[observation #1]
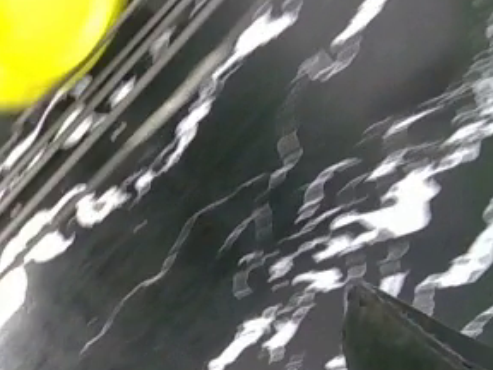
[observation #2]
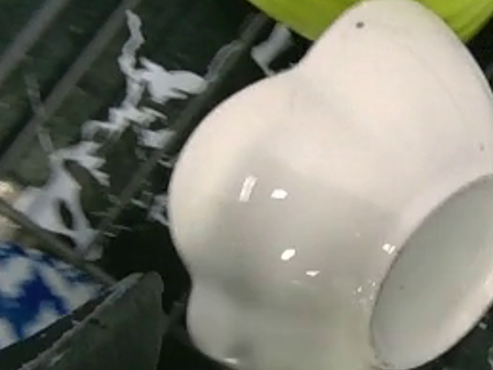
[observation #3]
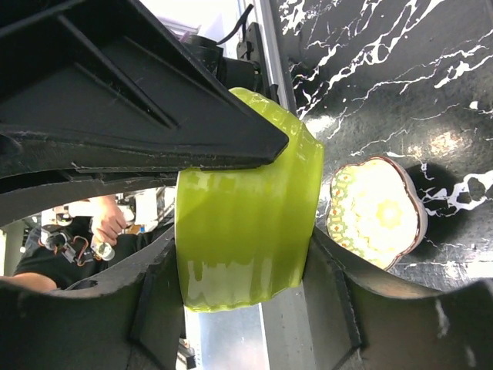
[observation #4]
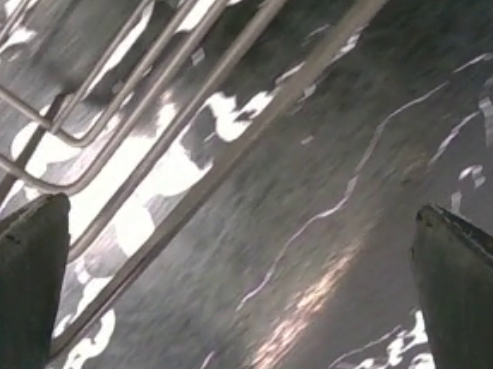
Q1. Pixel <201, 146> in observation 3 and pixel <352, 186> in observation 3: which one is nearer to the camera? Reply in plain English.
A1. That would be pixel <201, 146> in observation 3.

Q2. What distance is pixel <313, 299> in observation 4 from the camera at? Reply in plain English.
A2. Its depth is about 0.26 meters.

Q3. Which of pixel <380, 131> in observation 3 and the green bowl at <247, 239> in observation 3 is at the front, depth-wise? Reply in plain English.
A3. Should be the green bowl at <247, 239> in observation 3.

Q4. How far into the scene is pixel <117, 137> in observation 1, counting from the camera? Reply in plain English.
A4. The depth is 0.34 meters.

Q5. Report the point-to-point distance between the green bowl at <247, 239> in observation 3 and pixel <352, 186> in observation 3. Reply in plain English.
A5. The distance is about 0.22 meters.

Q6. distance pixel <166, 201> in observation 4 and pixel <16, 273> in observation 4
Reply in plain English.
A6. 0.14 meters or so.

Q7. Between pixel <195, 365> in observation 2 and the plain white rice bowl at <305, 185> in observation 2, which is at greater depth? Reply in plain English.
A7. The farther one is pixel <195, 365> in observation 2.

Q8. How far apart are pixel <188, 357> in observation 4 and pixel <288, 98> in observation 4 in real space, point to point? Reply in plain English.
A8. They're about 0.11 meters apart.

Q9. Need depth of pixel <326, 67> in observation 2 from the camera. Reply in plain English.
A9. 0.15 meters from the camera.

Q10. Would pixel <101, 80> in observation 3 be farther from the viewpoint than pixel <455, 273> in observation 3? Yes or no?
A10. No

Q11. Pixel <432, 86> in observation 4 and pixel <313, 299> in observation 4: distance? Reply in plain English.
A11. Approximately 0.09 meters.

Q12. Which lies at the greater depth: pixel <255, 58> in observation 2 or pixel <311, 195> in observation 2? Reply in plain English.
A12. Looks like pixel <255, 58> in observation 2.

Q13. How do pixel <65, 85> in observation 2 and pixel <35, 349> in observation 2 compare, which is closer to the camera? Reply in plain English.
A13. Pixel <35, 349> in observation 2 is the nearer one.

